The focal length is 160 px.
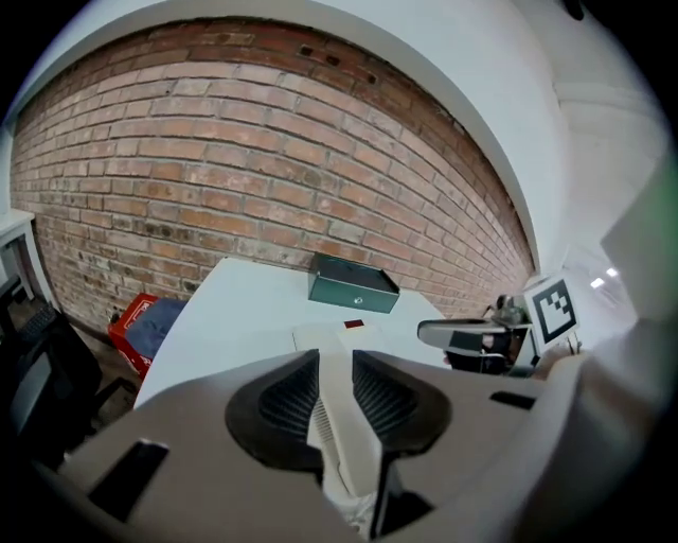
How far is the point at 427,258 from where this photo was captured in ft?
2.099

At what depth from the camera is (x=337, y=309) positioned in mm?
391

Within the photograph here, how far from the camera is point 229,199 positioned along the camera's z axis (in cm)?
35.3

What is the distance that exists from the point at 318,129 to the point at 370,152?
15.5 cm

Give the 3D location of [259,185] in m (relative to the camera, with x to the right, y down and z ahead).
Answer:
(-0.205, -0.222, 0.359)

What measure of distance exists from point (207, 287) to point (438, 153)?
2.578 ft

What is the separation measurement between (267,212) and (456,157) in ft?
2.282

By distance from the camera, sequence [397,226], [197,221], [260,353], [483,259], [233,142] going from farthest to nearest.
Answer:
[483,259]
[397,226]
[197,221]
[233,142]
[260,353]

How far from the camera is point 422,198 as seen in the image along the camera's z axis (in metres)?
0.500

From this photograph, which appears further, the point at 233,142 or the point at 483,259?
the point at 483,259

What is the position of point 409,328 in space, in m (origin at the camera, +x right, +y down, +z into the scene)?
(0.204, 0.165, 0.427)

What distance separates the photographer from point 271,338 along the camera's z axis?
25.6cm

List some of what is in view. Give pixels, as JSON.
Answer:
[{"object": "handset", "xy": [339, 408]}]

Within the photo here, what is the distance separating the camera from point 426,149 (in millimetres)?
417

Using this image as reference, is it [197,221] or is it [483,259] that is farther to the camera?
[483,259]

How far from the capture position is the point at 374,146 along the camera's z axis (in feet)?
1.263

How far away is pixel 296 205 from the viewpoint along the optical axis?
40.9cm

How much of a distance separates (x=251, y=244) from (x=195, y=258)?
190 mm
